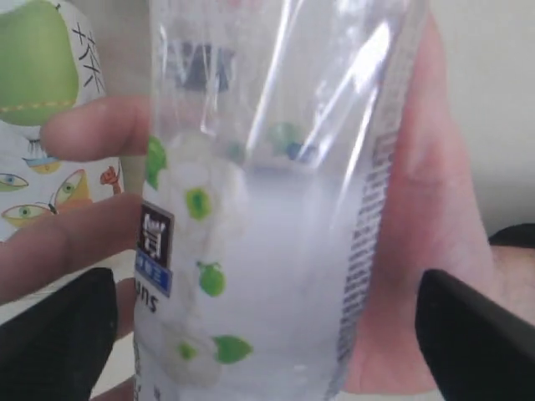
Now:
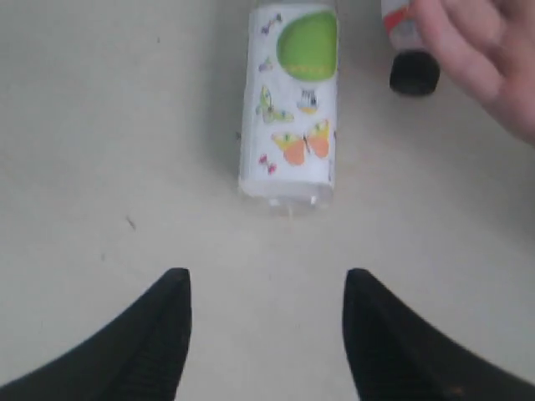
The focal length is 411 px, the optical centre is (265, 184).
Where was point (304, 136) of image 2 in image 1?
[50, 204]
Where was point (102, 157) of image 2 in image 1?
out of view
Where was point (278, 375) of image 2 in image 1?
out of view
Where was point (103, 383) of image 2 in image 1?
on the gripper
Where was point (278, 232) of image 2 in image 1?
hidden
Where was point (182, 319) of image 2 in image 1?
on the gripper
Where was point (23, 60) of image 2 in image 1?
out of view
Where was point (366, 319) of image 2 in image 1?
on the gripper
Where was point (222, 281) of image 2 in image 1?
hidden
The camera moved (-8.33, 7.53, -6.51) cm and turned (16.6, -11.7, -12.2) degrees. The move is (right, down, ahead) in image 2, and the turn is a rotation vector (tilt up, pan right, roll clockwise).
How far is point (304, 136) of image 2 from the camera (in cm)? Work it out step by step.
In image 1: (50, 204)
Lens distortion: small
Corrected for the turn = (50, 204) rotated by (-16.6, 11.7, 12.2) degrees = (130, 284)
Shift in x = 130 − 304 = -174 px
Pixels from centre = 130 − 265 = -135 px
Depth = (focal length × move right − pixels from centre × move ahead) ÷ shift = (411 × (-8.33) − (-135) × (-6.51)) ÷ (-174) = (-3423.63 − 878.85) ÷ (-174) = -4302.48 ÷ (-174) = 24.7 cm
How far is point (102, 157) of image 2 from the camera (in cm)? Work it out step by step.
In image 1: out of view, so can't triangulate
Depth ≈ 33.5 cm
